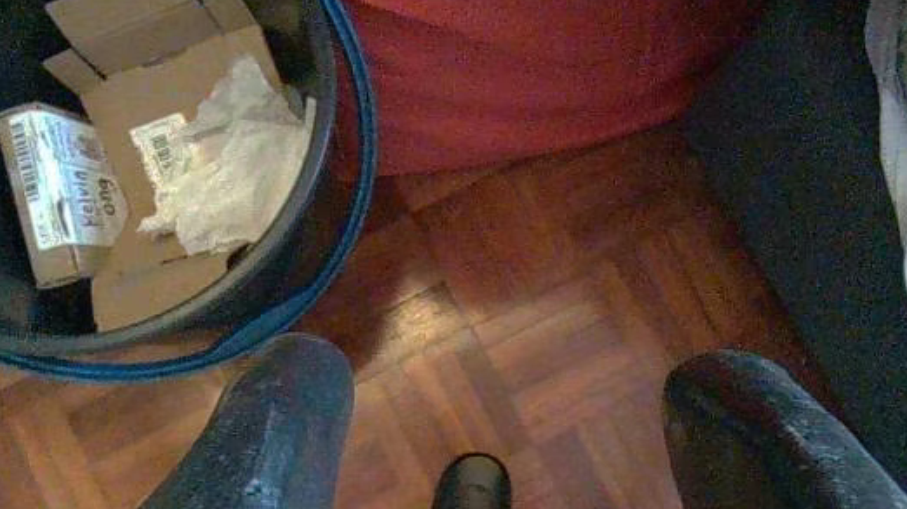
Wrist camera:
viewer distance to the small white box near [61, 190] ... 50 cm.
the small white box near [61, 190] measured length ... 13 cm.
